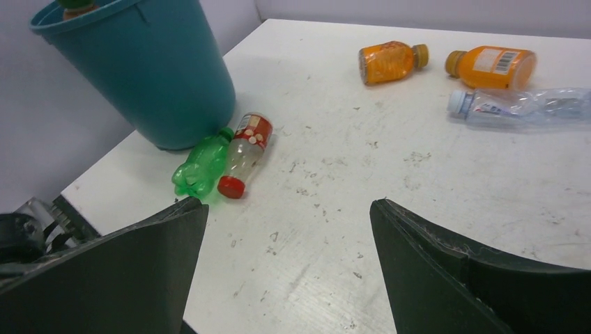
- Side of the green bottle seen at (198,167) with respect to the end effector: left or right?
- left
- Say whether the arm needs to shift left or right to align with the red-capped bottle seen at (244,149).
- left
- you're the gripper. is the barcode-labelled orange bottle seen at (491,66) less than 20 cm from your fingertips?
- no
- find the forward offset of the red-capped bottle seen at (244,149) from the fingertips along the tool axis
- about 24.6 cm
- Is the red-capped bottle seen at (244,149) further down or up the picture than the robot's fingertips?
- up
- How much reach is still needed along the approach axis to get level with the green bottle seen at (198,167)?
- about 21.3 cm
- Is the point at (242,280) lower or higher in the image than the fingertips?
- lower
